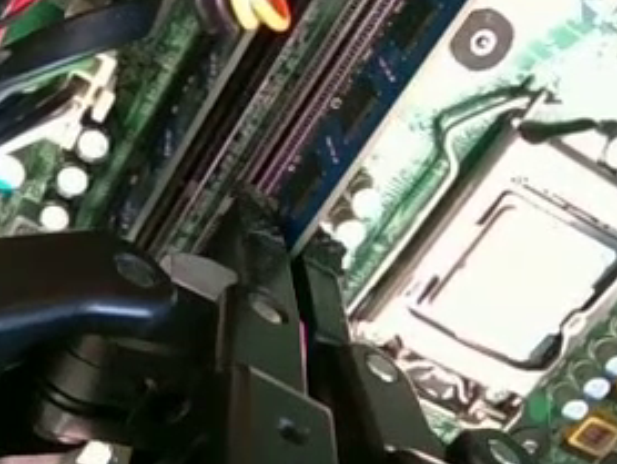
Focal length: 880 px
Prompt: Hey, which is nearer the camera, the spot at x=256, y=436 or the spot at x=329, y=85?
Response: spot at x=256, y=436

Prompt: What's the depth to the spot at x=176, y=367? I need it in inches.
Response: 4.4

Prompt: Out of the spot at x=385, y=21 and the spot at x=427, y=340, which is closer in?
Response: spot at x=385, y=21

